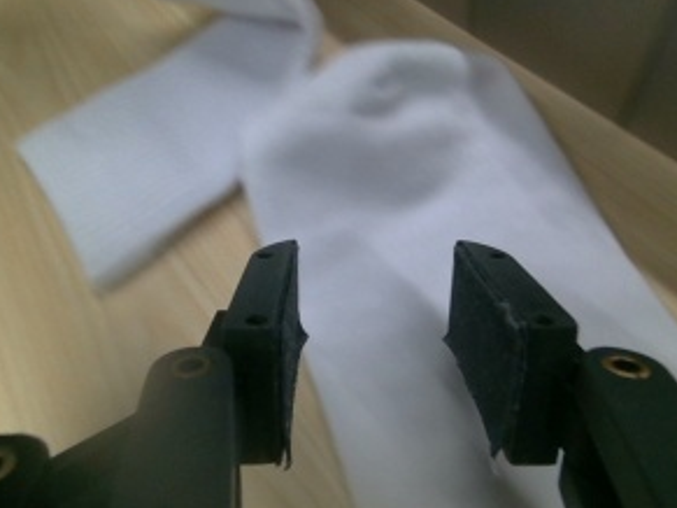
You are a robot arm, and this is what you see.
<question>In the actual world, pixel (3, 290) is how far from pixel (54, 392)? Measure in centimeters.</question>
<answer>About 4.2 centimeters.</answer>
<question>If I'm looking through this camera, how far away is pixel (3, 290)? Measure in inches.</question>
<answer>Its depth is about 6.0 inches.</answer>
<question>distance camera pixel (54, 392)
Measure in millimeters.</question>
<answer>Roughly 133 millimeters.</answer>
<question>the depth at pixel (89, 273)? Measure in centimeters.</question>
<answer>The depth is 15.0 centimeters.</answer>
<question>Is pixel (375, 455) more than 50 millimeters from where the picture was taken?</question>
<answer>yes</answer>
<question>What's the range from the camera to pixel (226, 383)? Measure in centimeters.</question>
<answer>6.2 centimeters, roughly.</answer>
